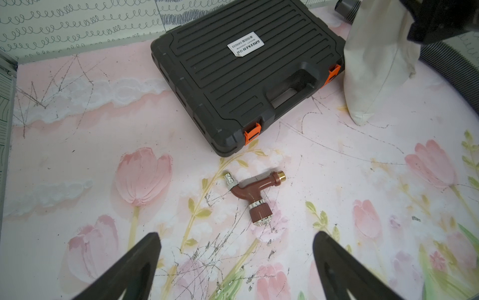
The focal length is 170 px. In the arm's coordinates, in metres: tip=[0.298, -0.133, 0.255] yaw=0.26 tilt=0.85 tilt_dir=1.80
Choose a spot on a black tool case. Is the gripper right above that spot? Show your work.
Black tool case: at (235, 93)
Going straight down, the gripper lands at: (233, 225)
Offset right in the picture: about 0.002 m
Offset up in the picture: about 0.214 m
Picture right, in the arm's axes = (cos(yaw), sin(yaw)) = (cos(0.26), sin(0.26)) = (0.966, 0.257)
Picture up, in the arm's axes = (-sin(yaw), cos(yaw)) = (-0.257, 0.966)
Move = offset right * picture right + offset up * picture up = 0.002 * (0.966, 0.257) + 0.214 * (-0.257, 0.966) = (-0.053, 0.207) m
Target = tip + move = (0.298, -0.133) + (-0.053, 0.207) = (0.245, 0.074) m
Length of the move = sqrt((-0.053)^2 + 0.207^2) = 0.214 m
Lined up (within 0.02 m)? 0.214 >= 0.02, so no
